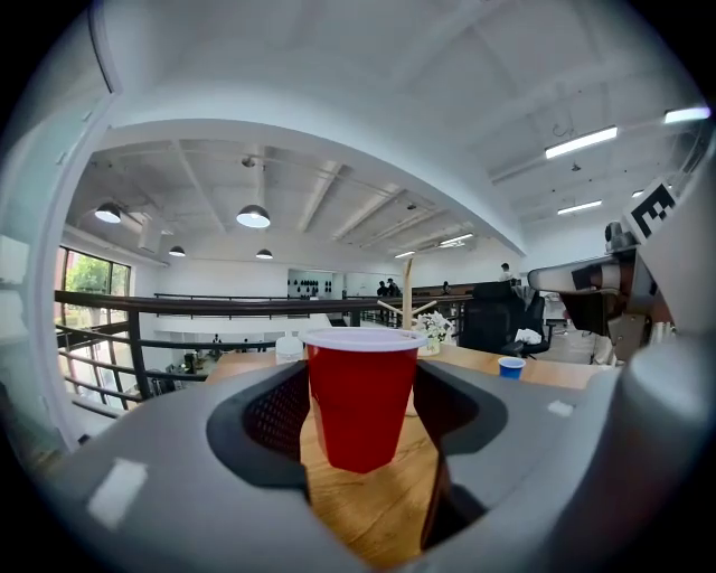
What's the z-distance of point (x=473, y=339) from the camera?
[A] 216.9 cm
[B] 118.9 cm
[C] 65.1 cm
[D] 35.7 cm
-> [B]
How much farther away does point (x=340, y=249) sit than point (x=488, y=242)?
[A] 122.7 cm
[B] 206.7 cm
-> [B]
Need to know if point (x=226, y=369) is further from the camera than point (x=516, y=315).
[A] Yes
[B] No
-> [B]
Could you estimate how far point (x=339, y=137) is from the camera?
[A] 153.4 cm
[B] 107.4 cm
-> [B]
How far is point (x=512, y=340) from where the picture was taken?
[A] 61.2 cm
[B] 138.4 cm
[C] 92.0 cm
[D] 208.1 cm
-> [C]
